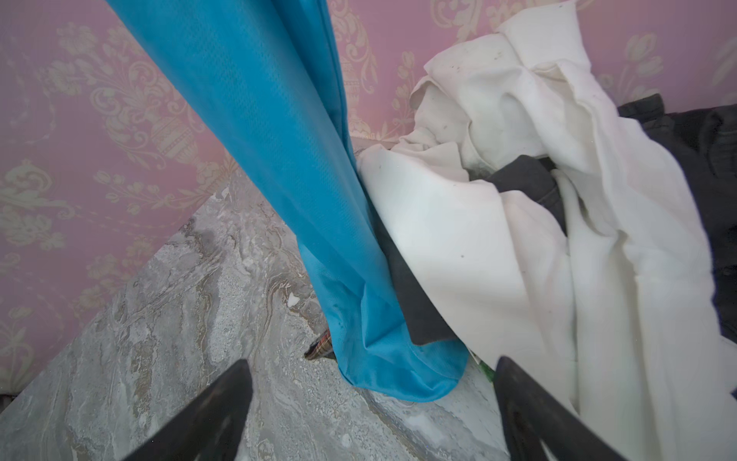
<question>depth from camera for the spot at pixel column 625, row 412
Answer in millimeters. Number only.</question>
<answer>155</answer>
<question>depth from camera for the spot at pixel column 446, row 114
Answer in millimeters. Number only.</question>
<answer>310</answer>
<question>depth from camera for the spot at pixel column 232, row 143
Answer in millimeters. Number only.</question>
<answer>105</answer>
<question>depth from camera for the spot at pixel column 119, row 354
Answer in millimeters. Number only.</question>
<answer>418</answer>
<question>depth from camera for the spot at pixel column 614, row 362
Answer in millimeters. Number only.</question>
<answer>159</answer>
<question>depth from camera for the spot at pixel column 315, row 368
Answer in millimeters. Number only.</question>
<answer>312</answer>
